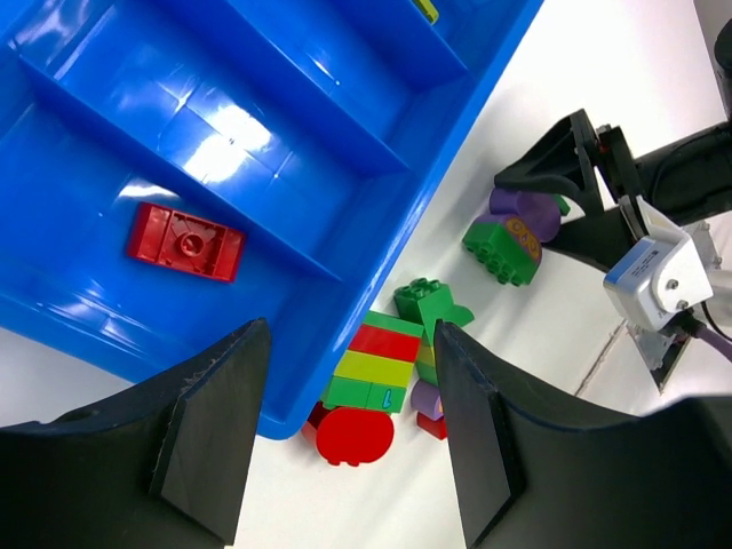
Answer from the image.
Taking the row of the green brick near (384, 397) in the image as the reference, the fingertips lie above it.
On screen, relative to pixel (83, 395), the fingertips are higher.
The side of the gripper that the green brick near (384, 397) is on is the right.
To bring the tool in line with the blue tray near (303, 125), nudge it left.
